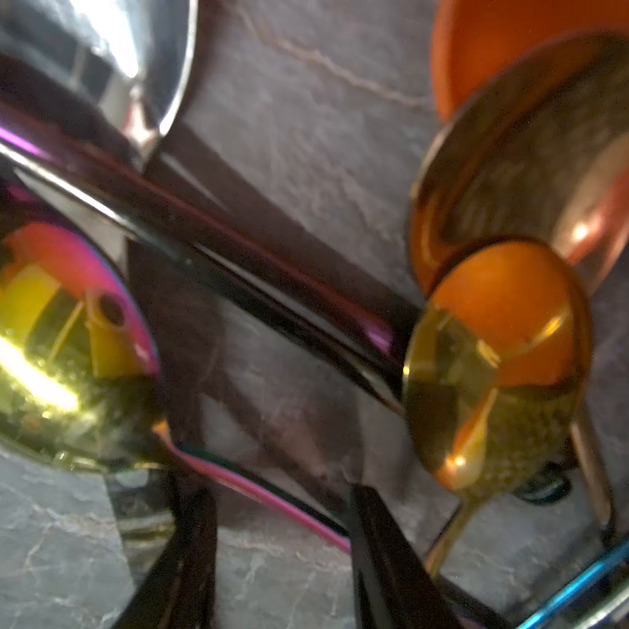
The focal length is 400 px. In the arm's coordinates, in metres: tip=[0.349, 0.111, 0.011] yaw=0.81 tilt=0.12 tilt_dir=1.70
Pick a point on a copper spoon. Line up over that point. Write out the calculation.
Copper spoon: at (548, 155)
Where the gripper would land: (284, 514)
Offset right in the image ~ 0.040 m
Offset up in the image ~ 0.077 m
Image right, in the arm's axes = (cos(yaw), sin(yaw)) = (cos(0.81), sin(0.81)) = (0.689, 0.724)
Image up, in the arm's axes = (-sin(yaw), cos(yaw)) = (-0.724, 0.689)
Move = offset right * image right + offset up * image up = 0.040 * (0.689, 0.724) + 0.077 * (-0.724, 0.689) = (-0.028, 0.082) m
Goal = tip + move = (0.349, 0.111) + (-0.028, 0.082) = (0.321, 0.193) m
Distance to move = sqrt((-0.028)**2 + 0.082**2) = 0.087 m
Lined up already (within 0.02 m)? 0.087 >= 0.02, so no
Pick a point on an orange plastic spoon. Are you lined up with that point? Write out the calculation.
Orange plastic spoon: at (581, 2)
Where the gripper would land: (284, 514)
Offset right in the image ~ 0.043 m
Offset up in the image ~ 0.097 m
Image right, in the arm's axes = (cos(yaw), sin(yaw)) = (cos(0.81), sin(0.81)) = (0.689, 0.724)
Image up, in the arm's axes = (-sin(yaw), cos(yaw)) = (-0.724, 0.689)
Move = offset right * image right + offset up * image up = 0.043 * (0.689, 0.724) + 0.097 * (-0.724, 0.689) = (-0.041, 0.098) m
Goal = tip + move = (0.349, 0.111) + (-0.041, 0.098) = (0.308, 0.209) m
Distance to move = sqrt((-0.041)**2 + 0.098**2) = 0.106 m
Lined up (within 0.02 m)? 0.106 >= 0.02, so no
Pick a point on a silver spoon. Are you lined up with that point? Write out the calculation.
Silver spoon: at (89, 22)
Where the gripper would land: (284, 514)
Offset right in the image ~ -0.030 m
Offset up in the image ~ 0.093 m
Image right, in the arm's axes = (cos(yaw), sin(yaw)) = (cos(0.81), sin(0.81)) = (0.689, 0.724)
Image up, in the arm's axes = (-sin(yaw), cos(yaw)) = (-0.724, 0.689)
Move = offset right * image right + offset up * image up = -0.030 * (0.689, 0.724) + 0.093 * (-0.724, 0.689) = (-0.088, 0.042) m
Goal = tip + move = (0.349, 0.111) + (-0.088, 0.042) = (0.261, 0.153) m
Distance to move = sqrt((-0.088)**2 + 0.042**2) = 0.098 m
Lined up (within 0.02 m)? 0.098 >= 0.02, so no
